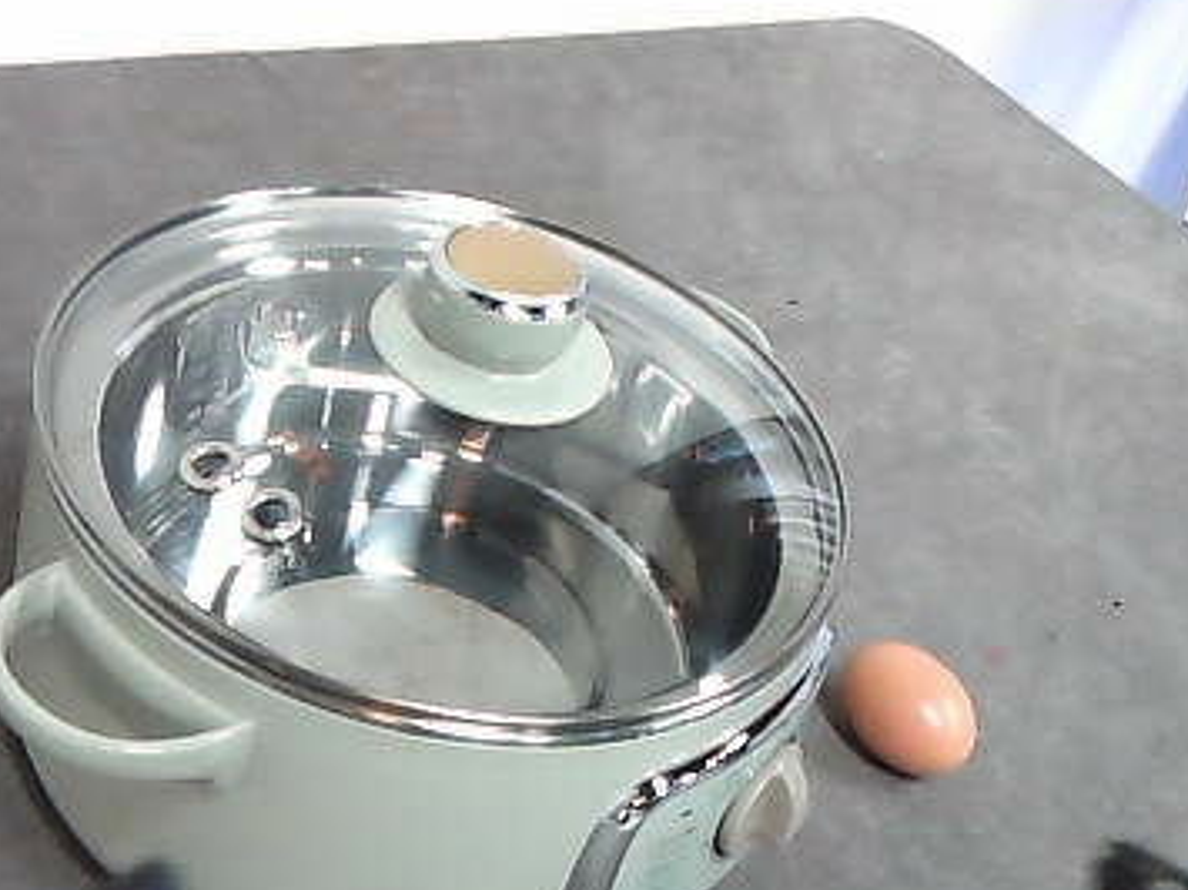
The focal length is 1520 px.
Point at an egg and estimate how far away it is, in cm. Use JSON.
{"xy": [901, 700], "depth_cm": 57.4}
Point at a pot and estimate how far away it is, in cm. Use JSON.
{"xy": [409, 627], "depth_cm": 54.5}
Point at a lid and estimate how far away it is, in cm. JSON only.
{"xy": [463, 476], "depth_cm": 55.6}
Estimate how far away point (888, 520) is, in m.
0.705
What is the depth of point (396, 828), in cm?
38.3
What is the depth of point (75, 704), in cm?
39.1
